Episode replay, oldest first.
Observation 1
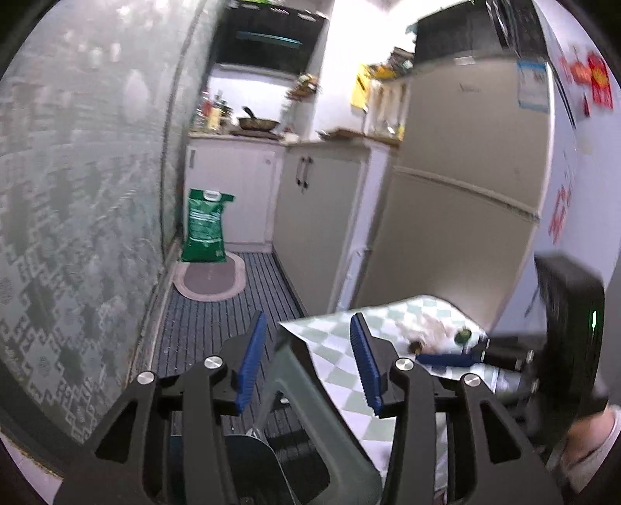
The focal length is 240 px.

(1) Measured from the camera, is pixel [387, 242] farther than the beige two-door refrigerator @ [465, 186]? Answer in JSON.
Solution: {"answer": true}
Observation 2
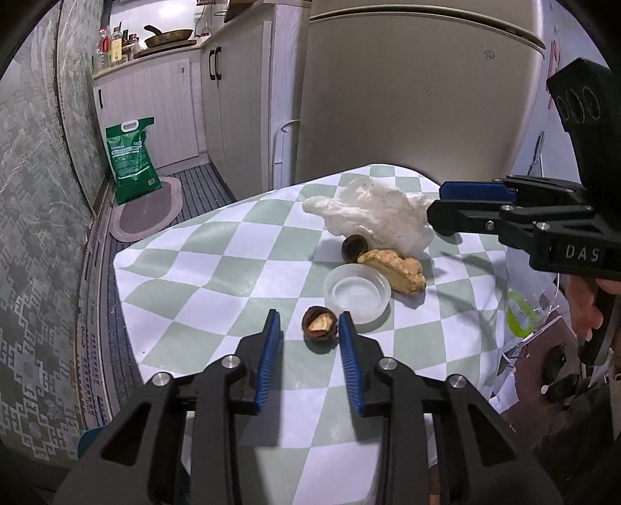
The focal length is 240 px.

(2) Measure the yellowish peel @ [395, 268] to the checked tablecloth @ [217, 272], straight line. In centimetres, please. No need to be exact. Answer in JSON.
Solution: {"answer_cm": 11}
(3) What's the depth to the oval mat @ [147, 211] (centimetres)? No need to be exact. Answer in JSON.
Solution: {"answer_cm": 92}
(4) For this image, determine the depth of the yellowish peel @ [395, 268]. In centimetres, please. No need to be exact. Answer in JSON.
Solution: {"answer_cm": 14}
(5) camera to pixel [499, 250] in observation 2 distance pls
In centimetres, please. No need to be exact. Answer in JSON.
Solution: {"answer_cm": 17}
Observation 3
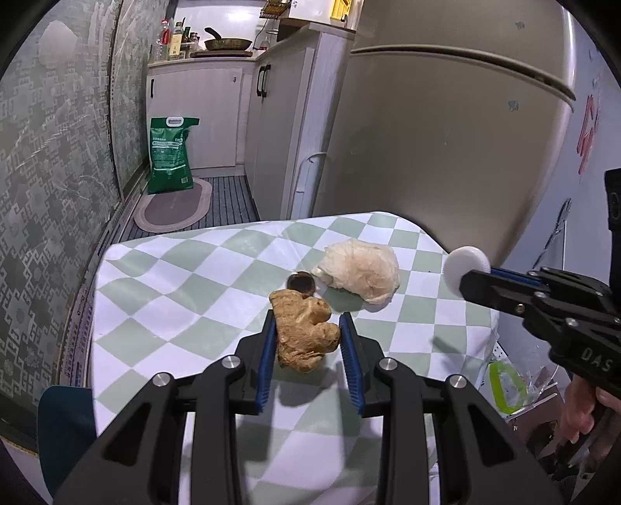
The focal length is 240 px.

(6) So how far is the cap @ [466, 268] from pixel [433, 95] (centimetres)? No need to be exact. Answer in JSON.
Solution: {"answer_cm": 22}
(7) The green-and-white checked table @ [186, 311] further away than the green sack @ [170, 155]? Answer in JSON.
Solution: {"answer": false}
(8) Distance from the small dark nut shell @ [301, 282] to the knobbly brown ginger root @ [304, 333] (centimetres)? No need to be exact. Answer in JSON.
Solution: {"answer_cm": 6}
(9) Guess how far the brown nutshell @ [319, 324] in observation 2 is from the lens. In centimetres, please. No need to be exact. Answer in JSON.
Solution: {"answer_cm": 12}
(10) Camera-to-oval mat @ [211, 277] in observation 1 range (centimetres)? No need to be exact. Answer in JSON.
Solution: {"answer_cm": 118}
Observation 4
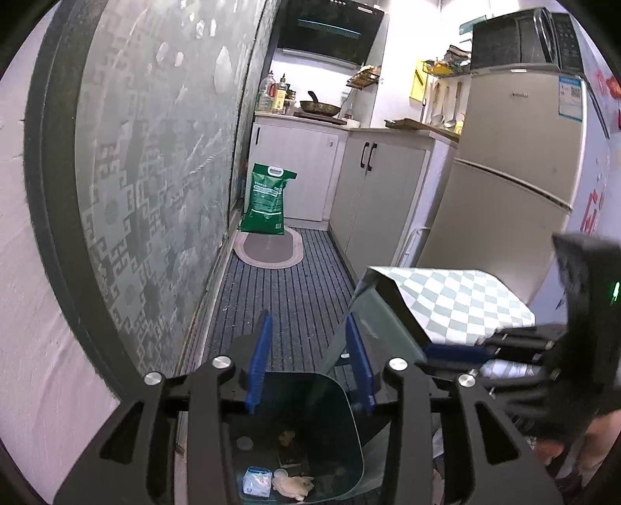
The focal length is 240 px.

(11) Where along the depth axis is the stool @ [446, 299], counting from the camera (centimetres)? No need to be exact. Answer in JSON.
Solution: {"answer_cm": 33}
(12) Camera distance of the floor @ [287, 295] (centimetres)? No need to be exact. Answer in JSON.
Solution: {"answer_cm": 99}
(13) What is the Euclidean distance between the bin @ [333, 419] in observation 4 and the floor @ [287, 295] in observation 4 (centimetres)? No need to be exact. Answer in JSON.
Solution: {"answer_cm": 67}
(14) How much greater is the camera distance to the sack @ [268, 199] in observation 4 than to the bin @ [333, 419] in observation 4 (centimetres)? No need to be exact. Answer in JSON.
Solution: {"answer_cm": 104}
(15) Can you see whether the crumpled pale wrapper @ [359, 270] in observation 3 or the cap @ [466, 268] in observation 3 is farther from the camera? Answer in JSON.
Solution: {"answer": "crumpled pale wrapper"}
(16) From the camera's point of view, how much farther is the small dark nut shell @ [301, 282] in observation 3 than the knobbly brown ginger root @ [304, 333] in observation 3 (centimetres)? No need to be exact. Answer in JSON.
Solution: {"answer_cm": 6}
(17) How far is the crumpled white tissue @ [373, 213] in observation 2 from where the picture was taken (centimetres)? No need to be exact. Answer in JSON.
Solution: {"answer_cm": 15}
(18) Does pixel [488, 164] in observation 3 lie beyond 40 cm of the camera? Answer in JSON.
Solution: {"answer": false}
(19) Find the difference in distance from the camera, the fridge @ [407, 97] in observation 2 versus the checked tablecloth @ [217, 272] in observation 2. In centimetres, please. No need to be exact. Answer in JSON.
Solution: {"answer_cm": 8}
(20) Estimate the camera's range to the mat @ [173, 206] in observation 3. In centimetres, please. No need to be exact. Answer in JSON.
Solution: {"answer_cm": 101}
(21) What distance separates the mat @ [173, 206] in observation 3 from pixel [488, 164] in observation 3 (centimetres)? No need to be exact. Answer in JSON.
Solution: {"answer_cm": 119}
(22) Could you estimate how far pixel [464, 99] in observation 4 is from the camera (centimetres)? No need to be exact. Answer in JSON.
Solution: {"answer_cm": 90}
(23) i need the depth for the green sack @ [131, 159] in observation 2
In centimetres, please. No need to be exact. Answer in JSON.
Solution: {"answer_cm": 87}
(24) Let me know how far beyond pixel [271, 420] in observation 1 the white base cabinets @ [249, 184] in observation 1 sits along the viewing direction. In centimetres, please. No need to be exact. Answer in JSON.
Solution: {"answer_cm": 79}
